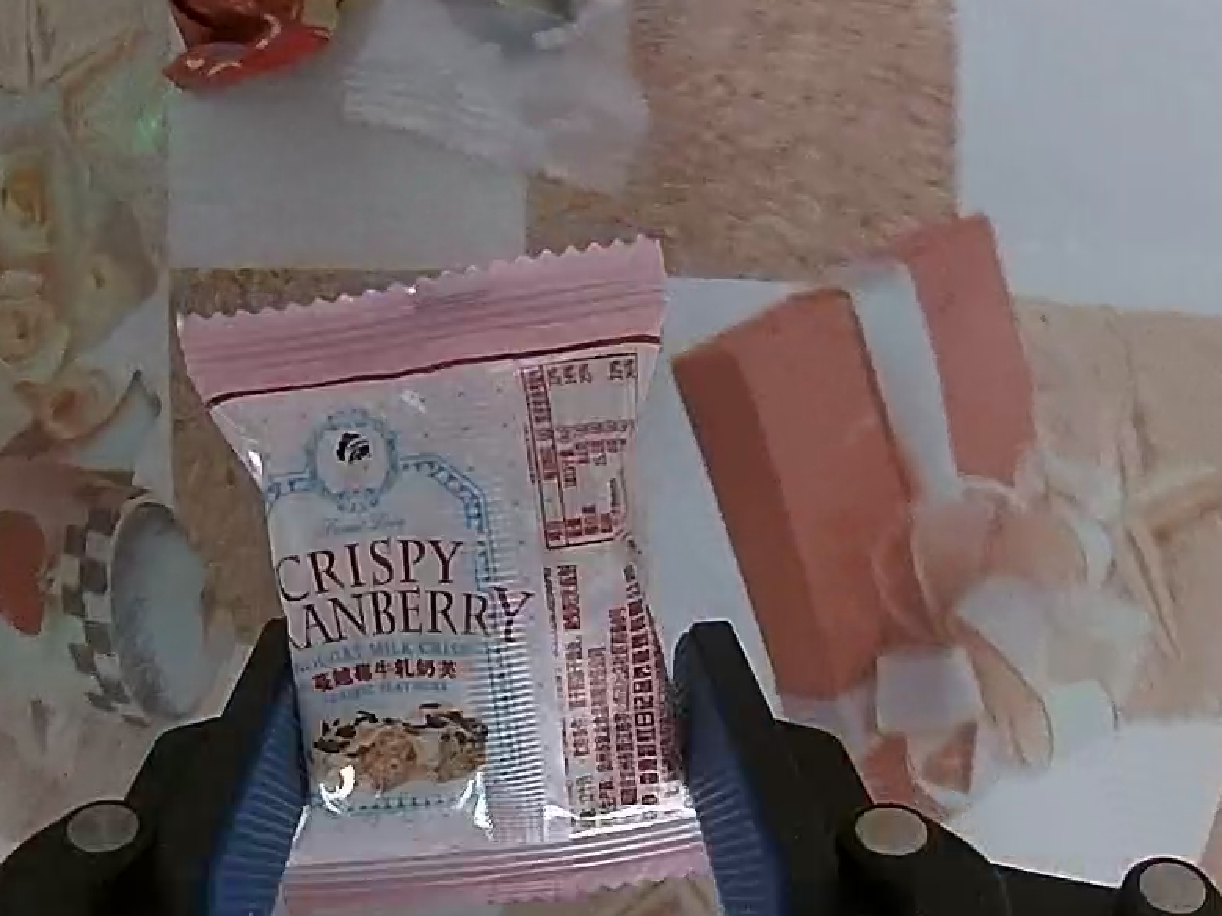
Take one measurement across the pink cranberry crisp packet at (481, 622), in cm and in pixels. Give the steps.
Real size ≈ 7.2 cm
Edge pixels: (417, 282), (528, 871)
Size in the image = √((528 − 417)² + (871 − 282)²) = 599 px
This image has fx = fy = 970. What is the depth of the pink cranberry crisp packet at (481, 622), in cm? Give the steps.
Depth = focal length × real size / size in the image = 970 × 7.2 / 599 = 11.7 cm
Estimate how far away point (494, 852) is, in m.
0.106
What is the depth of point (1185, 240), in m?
0.112
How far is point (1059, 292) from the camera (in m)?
0.118
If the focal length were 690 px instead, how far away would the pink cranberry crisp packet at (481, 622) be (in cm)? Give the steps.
Depth = focal length × real size / size in the image = 690 × 7.2 / 599 = 8.3 cm
